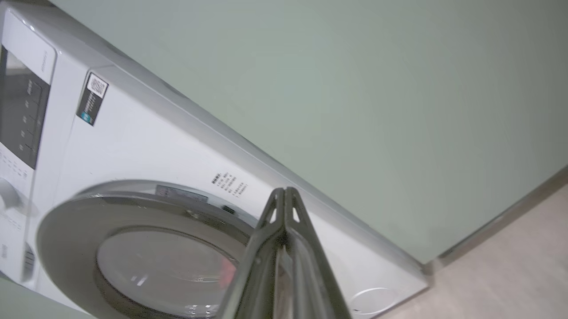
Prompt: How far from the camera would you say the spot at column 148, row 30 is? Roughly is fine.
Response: 246 millimeters

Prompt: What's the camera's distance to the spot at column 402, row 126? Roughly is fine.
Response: 311 millimeters

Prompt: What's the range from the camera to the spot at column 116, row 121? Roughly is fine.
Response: 287 millimeters

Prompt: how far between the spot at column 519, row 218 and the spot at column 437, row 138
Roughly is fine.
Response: 318 millimeters

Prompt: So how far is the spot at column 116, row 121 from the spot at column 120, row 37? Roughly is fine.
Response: 103 millimeters

